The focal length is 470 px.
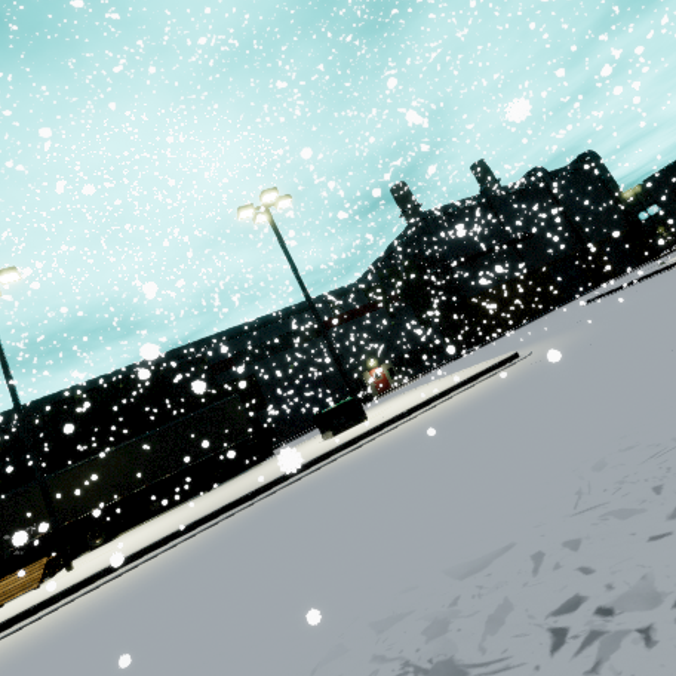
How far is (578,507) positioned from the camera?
3431 mm

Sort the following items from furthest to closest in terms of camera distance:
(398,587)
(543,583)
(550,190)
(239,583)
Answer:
(550,190) > (239,583) > (398,587) > (543,583)

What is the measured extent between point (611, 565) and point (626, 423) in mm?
2484

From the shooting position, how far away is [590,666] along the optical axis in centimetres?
201

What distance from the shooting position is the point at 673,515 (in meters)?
2.79

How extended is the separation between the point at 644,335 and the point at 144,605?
31.3 ft

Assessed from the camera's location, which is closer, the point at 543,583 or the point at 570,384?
the point at 543,583

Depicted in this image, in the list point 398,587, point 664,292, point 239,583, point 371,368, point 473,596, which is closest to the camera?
point 473,596

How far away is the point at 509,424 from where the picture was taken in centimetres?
708

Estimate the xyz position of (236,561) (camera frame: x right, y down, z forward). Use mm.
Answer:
(-1420, 3049, 6768)

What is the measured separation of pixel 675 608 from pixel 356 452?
34.1ft

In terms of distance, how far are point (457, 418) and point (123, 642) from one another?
6.84 meters

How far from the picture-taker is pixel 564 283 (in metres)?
57.5

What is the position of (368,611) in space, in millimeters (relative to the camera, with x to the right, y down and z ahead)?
(196, 1842, 3391)

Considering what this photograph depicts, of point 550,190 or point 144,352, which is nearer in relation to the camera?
point 144,352

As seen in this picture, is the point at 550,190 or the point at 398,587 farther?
the point at 550,190

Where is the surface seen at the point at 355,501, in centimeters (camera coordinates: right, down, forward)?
(22, 228, 690)

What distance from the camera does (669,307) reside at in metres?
11.4

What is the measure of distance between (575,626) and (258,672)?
2.06 metres

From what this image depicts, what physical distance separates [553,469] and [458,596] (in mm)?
1876

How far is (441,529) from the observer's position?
426 centimetres

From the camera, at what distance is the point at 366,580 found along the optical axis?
3.91 m

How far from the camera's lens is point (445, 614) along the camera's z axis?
2.89m
